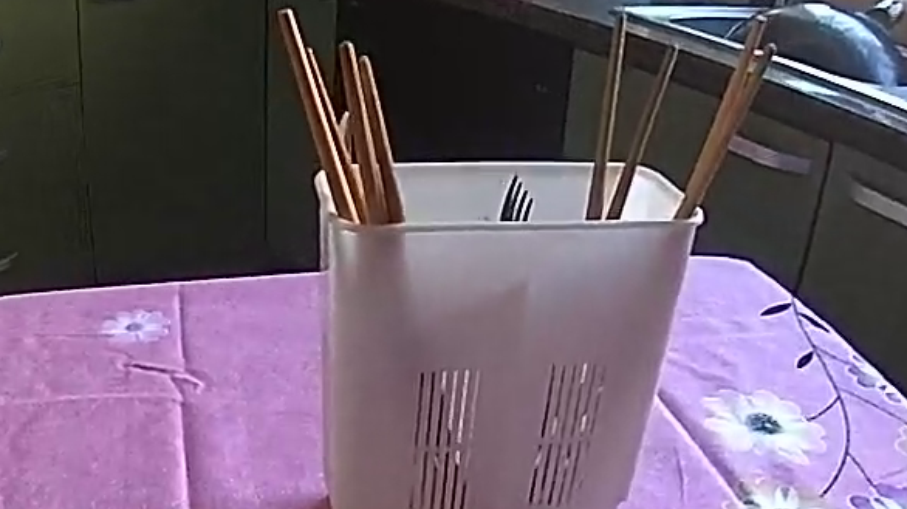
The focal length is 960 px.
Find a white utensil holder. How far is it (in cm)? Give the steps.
Location: (486, 358)
Opposite edges: (324, 361), (663, 355)
Apparent size = sqrt((663 - 324)^2 + (361 - 355)^2) = 339 px
Actual size: about 13.7 cm
Depth = focal length * actual size / apparent size = 960 * 13.7 / 339 = 38.8 cm
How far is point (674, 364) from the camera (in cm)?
56.6
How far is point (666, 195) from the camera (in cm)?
37.9
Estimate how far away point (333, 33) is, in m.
1.66
